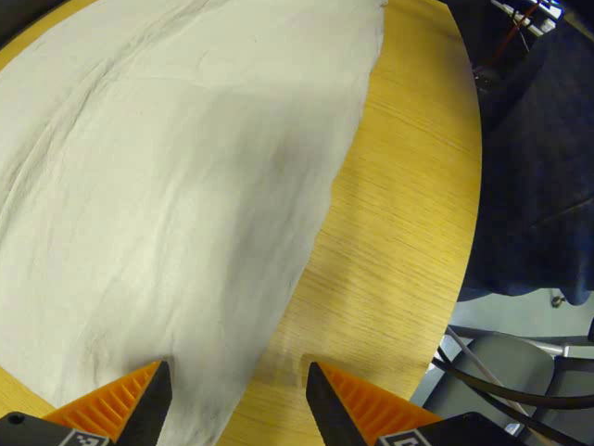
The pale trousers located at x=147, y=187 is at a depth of 0.157 metres.
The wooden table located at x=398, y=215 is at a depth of 0.171 metres.
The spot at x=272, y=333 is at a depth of 0.147 metres.
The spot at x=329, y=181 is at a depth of 0.170 metres.
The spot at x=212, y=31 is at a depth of 0.204 metres.
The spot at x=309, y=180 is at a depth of 0.169 metres.
